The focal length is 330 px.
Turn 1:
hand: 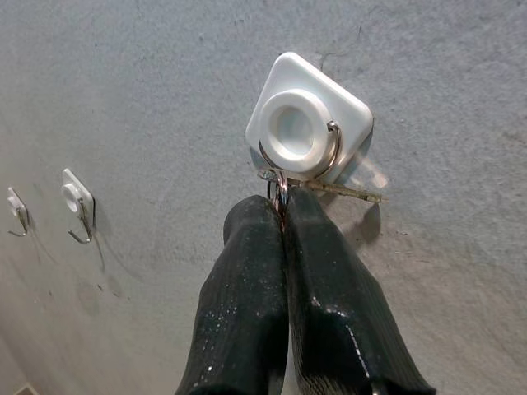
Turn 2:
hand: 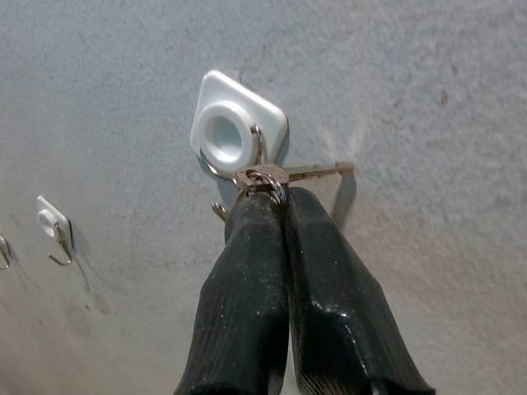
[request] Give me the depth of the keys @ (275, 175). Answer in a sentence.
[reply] From where the picture was taken, the keys @ (275, 175) are about 12.0 cm away.
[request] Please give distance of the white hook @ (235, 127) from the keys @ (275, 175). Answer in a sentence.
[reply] distance from the white hook @ (235, 127) to the keys @ (275, 175) is roughly 3.3 cm
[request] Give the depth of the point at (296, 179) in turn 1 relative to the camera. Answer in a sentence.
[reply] Seen from the camera, the point at (296, 179) in turn 1 lies at a depth of 12.6 cm.
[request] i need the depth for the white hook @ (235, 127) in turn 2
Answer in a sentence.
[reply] In camera coordinates, the white hook @ (235, 127) in turn 2 has a depth of 14.0 cm.
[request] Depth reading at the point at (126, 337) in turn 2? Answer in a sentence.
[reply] The point at (126, 337) in turn 2 has a depth from the camera of 32.3 cm.
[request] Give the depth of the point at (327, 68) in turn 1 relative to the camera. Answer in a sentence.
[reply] Looking through the camera, the point at (327, 68) in turn 1 is about 11.3 cm away.
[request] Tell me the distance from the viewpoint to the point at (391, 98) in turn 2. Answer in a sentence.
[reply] Along the camera's viewing axis, the point at (391, 98) in turn 2 is 10.6 cm out.
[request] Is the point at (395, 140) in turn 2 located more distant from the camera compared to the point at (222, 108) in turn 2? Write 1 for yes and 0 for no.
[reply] 0
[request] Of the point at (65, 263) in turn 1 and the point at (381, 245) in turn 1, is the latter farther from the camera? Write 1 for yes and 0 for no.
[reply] 0
